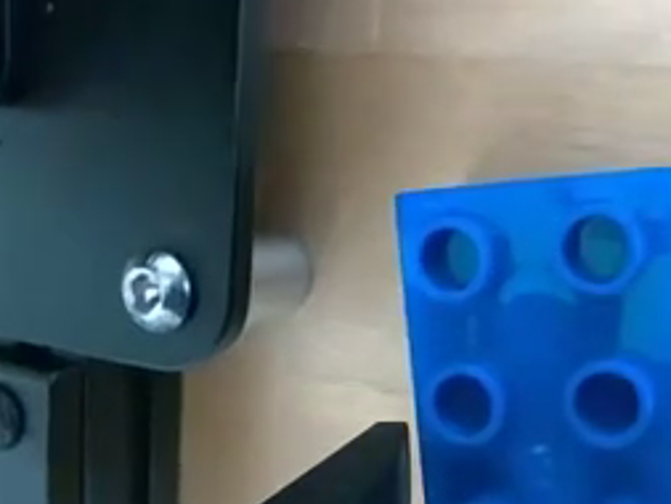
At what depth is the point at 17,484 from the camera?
0.12m

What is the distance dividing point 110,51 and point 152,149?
0.038 ft

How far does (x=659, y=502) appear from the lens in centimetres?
8.5

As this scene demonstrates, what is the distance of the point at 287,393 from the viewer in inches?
4.90

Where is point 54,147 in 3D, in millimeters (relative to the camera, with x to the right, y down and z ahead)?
(-31, -11, 104)

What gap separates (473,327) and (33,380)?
0.06 meters

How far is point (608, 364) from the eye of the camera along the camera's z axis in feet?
0.28

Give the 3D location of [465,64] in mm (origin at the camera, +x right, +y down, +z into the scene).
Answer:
(17, -23, 108)

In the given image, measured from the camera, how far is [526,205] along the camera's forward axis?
89mm

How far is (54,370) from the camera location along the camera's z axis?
0.11m

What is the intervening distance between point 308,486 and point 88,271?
3.8cm

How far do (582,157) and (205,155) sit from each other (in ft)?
0.14

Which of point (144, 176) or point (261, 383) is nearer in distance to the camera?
point (144, 176)

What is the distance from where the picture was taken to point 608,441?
8.5cm

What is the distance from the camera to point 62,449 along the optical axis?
0.12 metres

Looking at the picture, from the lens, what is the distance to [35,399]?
113 millimetres

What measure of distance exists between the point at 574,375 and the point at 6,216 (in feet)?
0.22

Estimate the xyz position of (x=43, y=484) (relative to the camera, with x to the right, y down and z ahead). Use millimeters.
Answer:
(-36, 30, 114)

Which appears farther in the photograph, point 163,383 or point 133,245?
point 163,383
